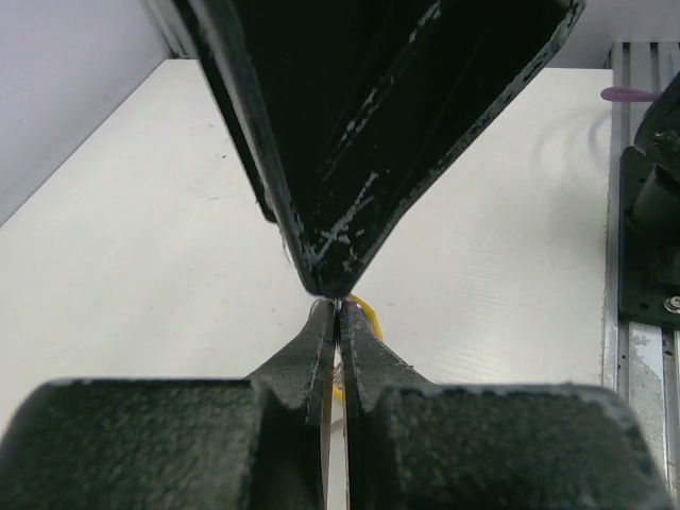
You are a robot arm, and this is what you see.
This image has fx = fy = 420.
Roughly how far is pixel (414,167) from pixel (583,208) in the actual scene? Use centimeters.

The distance is about 36.8 centimeters.

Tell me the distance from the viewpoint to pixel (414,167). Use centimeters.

About 9.5 centimeters.

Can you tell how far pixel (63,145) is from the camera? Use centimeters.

About 62.3 centimeters from the camera.

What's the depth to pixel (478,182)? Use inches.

17.1 inches.

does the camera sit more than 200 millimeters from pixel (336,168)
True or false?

False

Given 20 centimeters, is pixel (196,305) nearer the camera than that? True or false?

False

